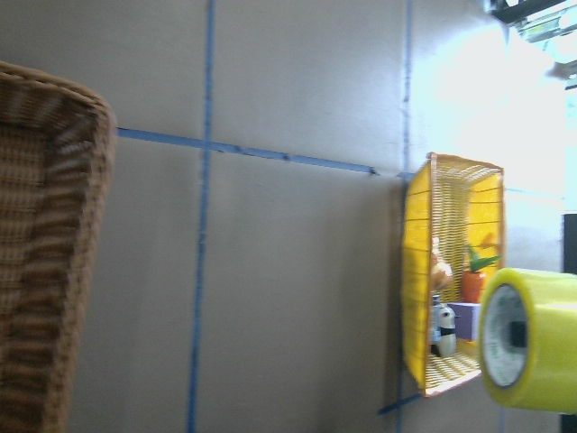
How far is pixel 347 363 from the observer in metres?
0.637

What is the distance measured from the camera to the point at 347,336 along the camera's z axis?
2.095 feet

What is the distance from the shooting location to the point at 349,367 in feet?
2.097

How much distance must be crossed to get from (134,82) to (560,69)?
52.32 inches

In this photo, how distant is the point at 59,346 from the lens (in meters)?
0.325

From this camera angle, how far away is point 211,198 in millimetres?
497

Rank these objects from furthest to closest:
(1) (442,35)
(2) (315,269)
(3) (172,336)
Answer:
(1) (442,35)
(2) (315,269)
(3) (172,336)

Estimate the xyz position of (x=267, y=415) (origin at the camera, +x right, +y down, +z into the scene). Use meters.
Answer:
(-0.028, 0.252, 0.538)

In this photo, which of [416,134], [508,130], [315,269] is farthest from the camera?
[508,130]

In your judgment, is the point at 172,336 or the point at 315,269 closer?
the point at 172,336

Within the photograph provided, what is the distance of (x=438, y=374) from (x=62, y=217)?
63.3 centimetres

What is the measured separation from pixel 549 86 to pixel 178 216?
1.215 meters

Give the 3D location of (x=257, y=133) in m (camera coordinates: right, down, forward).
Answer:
(-0.041, -0.110, 0.543)

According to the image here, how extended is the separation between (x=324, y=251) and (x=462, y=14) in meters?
0.642

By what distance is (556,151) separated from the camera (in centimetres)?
124.1

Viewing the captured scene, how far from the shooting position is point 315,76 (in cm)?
61.4

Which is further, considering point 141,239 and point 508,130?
point 508,130

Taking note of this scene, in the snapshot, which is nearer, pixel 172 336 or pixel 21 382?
pixel 21 382

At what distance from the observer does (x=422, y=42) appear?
2.609 ft

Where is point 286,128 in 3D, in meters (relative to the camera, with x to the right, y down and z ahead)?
(-0.004, -0.124, 0.575)

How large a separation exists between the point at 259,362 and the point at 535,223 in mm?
932

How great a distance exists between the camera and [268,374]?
1.771 feet

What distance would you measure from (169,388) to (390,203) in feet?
1.489
